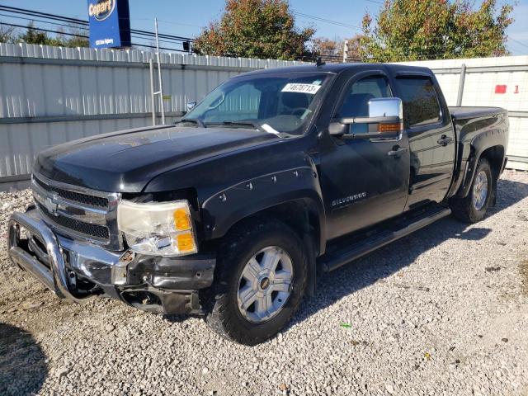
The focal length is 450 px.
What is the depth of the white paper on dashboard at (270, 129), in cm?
354.5
